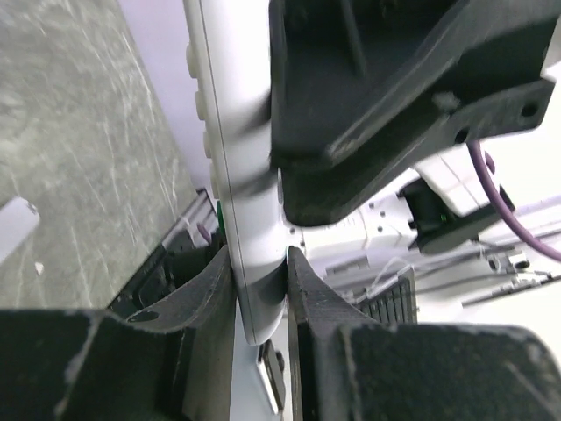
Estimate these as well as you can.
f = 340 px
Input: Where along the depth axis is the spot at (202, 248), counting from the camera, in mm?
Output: 474
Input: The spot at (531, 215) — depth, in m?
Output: 0.766
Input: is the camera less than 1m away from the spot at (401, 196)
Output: yes
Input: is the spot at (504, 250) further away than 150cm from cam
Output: no
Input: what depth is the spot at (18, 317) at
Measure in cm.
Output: 3.3
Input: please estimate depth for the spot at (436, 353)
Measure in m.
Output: 0.031
